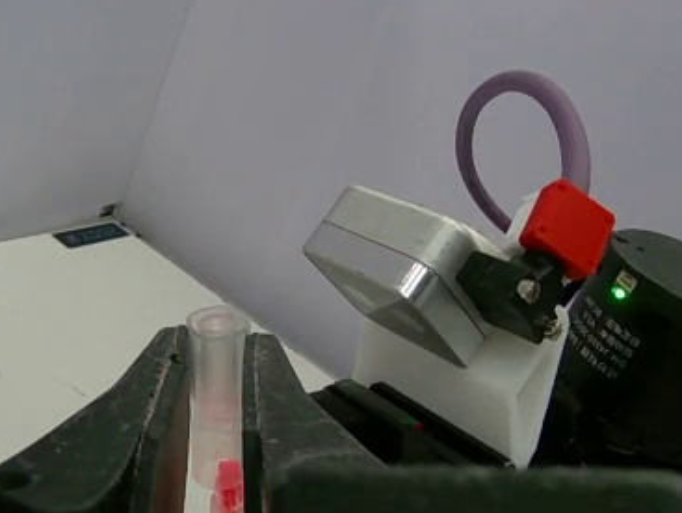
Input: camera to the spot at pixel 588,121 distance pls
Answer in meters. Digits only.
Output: 0.738
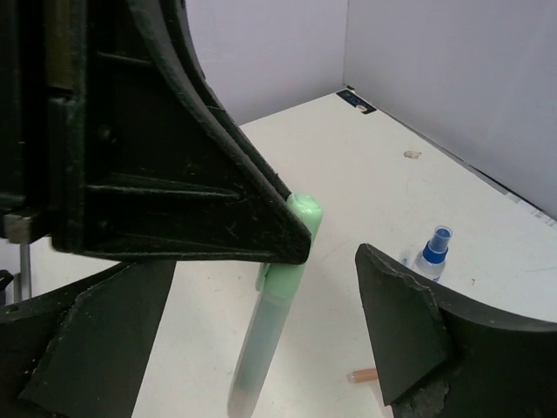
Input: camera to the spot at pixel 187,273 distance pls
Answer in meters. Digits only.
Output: 0.481
